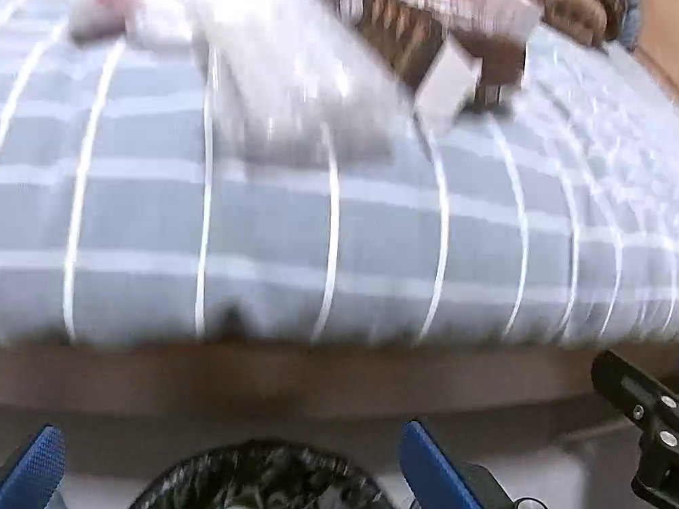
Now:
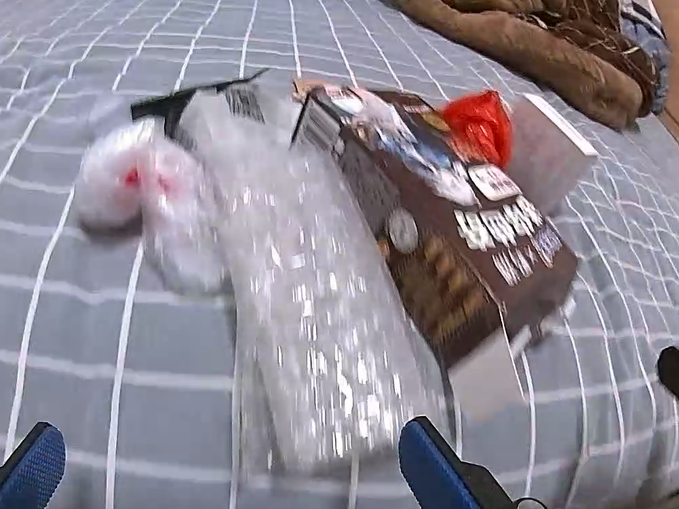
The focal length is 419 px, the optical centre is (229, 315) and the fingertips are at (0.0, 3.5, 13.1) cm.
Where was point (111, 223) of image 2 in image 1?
[97, 25]
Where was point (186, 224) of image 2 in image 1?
[165, 6]
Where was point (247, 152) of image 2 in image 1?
out of view
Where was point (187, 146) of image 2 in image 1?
out of view
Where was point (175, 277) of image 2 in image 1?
[153, 41]
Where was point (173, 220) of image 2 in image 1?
[153, 4]
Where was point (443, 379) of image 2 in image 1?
[409, 100]
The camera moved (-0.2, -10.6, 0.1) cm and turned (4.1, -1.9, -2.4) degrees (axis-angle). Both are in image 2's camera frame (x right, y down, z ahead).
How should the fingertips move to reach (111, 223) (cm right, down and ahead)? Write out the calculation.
In image 1: (97, 25)
Lens distortion: too large to triangulate
Depth ≈ 19.6 cm
Right of the camera ≈ -5.8 cm
Down from the camera ≈ -4.5 cm
From the fingertips = (right, down, depth) - fingertips = (-5.8, -4.5, 19.6) - (0.0, 3.5, 13.1) = (-5.8, -8.0, 6.5) cm
Would closing now pinch that exact spot? no
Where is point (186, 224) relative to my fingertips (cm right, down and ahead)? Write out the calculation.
In image 1: (165, 6)
Lens distortion: too large to triangulate
Depth ≈ 17.9 cm
Right of the camera = (x - centre x) · depth / focal length = (186 - 229) · 17.9 / 419 = -1.8 cm
Down from the camera = (y - centre y) · depth / focal length = (224 - 315) · 17.9 / 419 = -3.9 cm
From the fingertips = (right, down, depth) - fingertips = (-1.8, -3.9, 17.9) - (0.0, 3.5, 13.1) = (-1.8, -7.4, 4.8) cm
Would closing now pinch that exact spot? no
